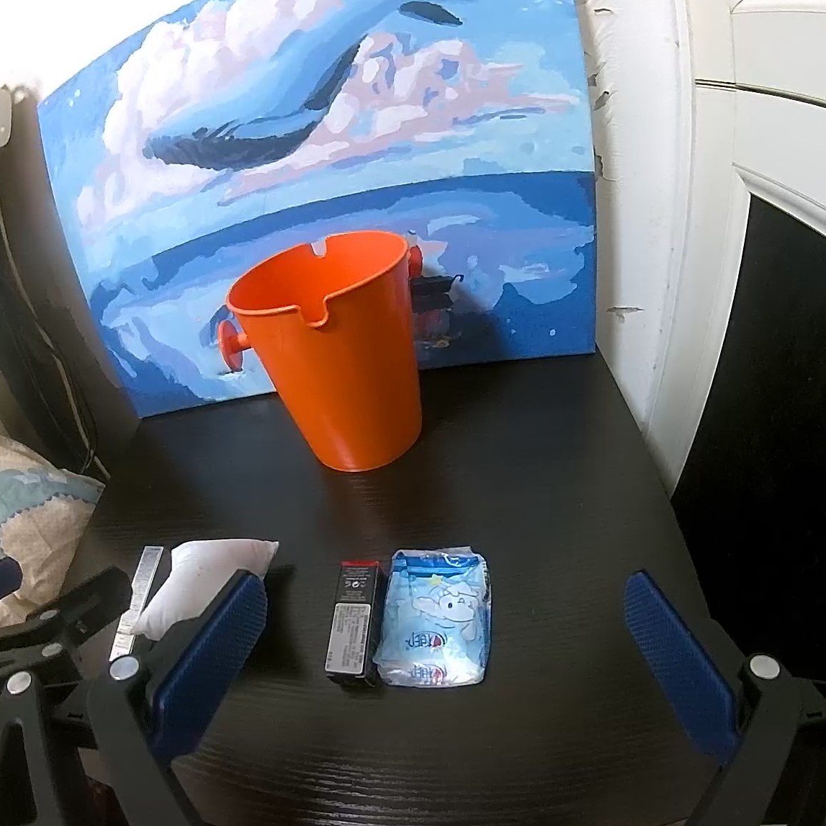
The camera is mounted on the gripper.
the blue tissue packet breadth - 6 cm
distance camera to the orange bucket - 22 cm
